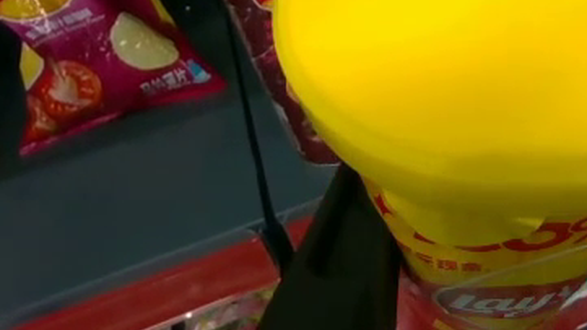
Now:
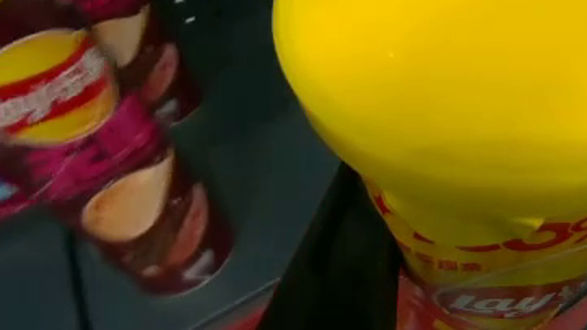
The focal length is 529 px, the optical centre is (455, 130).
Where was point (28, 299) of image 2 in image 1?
[216, 161]
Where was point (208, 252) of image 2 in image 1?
hidden
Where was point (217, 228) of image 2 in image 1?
hidden
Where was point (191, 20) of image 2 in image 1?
out of view
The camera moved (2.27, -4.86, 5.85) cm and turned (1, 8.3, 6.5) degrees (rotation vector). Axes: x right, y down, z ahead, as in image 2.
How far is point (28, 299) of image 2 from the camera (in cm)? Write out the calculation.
In image 1: (216, 161)
Lens distortion: too large to triangulate
Depth ~ 31.7 cm
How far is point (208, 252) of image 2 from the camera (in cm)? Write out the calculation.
In image 1: hidden, so can't triangulate
Depth ~ 30.0 cm
